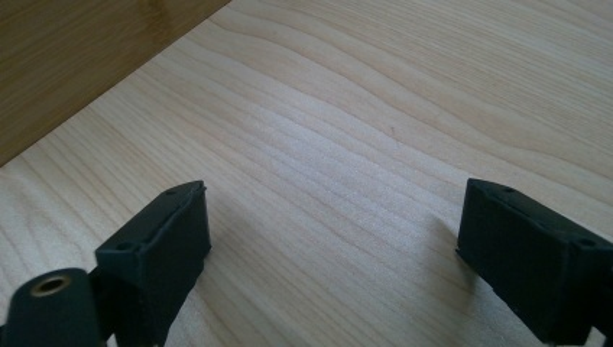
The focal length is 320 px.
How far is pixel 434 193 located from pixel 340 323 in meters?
0.05

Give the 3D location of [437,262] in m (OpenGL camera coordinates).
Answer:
(0.041, -0.028, -0.097)

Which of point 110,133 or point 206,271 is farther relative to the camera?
point 110,133

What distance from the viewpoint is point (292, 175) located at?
0.368ft

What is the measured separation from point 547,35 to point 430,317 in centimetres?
14.5

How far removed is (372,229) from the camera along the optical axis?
10.2 cm

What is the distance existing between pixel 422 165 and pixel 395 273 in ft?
0.14

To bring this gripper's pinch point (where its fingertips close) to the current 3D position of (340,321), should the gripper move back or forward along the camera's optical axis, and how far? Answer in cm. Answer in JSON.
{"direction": "back", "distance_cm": 2.3}

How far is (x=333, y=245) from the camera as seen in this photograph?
0.327ft

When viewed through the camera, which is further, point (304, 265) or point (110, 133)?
point (110, 133)

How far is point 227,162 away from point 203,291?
0.04 meters

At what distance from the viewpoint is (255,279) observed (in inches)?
3.74

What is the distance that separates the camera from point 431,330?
8.8cm

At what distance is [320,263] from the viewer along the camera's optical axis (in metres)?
0.10

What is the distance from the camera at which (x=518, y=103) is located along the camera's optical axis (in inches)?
5.04

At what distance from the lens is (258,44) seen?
0.479ft

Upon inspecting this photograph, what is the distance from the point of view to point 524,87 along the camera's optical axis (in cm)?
13.2

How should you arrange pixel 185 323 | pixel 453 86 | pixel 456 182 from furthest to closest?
pixel 453 86 → pixel 456 182 → pixel 185 323

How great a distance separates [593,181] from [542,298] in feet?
0.25

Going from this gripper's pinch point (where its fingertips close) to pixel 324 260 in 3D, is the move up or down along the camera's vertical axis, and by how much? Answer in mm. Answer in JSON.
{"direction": "down", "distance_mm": 21}

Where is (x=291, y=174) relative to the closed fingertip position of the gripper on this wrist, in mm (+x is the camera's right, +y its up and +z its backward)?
(-14, 6, 0)

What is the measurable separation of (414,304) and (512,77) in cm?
10.8

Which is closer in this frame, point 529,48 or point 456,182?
point 456,182

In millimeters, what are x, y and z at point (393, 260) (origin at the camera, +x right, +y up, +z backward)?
(27, -27, -97)

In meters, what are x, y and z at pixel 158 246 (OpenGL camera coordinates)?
(-0.029, -0.014, -0.061)

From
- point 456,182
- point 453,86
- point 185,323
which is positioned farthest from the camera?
point 453,86

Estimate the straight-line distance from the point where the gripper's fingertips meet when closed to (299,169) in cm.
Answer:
1.3
